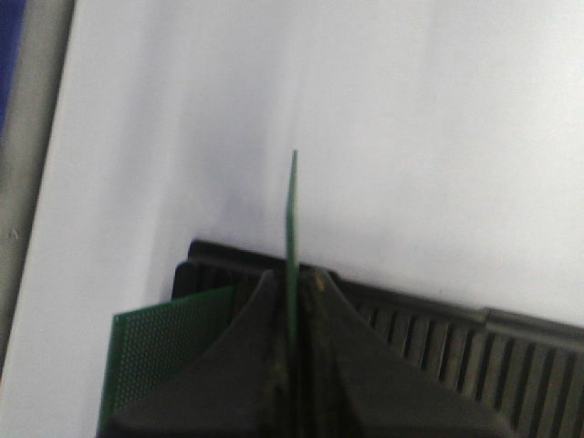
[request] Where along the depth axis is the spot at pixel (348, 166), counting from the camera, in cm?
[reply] 27.1cm
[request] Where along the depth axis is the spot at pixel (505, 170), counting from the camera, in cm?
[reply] 25.7cm
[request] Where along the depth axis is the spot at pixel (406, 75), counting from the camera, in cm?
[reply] 26.9cm
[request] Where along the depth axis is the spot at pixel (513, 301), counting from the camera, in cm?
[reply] 25.1cm
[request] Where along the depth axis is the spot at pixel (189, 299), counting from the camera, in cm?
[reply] 21.1cm
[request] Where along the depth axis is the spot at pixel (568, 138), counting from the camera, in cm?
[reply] 25.3cm
